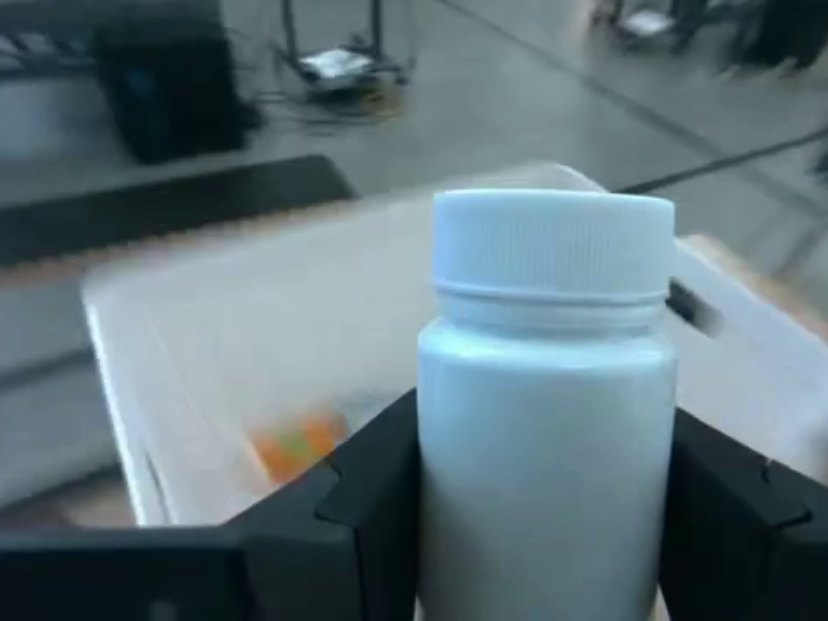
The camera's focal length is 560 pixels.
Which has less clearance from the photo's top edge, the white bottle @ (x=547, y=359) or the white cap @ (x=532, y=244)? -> the white cap
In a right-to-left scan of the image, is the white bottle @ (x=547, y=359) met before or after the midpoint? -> before
